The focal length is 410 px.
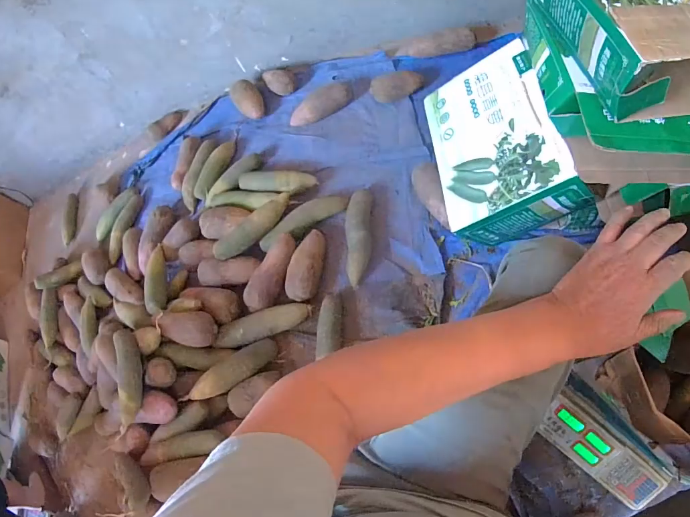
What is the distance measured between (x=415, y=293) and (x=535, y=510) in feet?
1.607

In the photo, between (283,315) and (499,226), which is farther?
(283,315)

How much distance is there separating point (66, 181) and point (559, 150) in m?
1.441

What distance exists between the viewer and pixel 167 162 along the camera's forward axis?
1118 mm

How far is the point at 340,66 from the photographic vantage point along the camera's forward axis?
3.474 feet

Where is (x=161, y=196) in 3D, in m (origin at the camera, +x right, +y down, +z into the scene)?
(-0.510, -0.189, 1.069)

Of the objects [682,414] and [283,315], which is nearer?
[682,414]

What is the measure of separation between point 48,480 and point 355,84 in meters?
1.350

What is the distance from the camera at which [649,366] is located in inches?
18.65

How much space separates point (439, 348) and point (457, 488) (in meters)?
0.184

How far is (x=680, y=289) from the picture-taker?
0.385 meters

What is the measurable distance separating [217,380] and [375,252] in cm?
41.8

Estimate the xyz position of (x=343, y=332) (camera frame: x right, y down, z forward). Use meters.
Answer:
(-0.003, 0.146, 0.811)

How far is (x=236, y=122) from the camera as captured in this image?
110.9 cm

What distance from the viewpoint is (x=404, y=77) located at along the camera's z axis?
3.157 feet

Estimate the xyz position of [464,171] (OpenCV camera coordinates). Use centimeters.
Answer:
(21.6, -16.5, 72.6)

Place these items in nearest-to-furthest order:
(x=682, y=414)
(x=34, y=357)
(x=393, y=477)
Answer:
(x=393, y=477) < (x=682, y=414) < (x=34, y=357)

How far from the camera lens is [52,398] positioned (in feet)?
2.838

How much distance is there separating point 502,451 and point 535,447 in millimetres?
392

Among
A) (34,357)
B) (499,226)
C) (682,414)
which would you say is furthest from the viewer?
(34,357)

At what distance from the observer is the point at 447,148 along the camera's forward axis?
2.567 ft

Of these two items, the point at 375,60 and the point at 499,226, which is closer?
the point at 499,226

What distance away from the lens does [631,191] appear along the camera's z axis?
587 millimetres
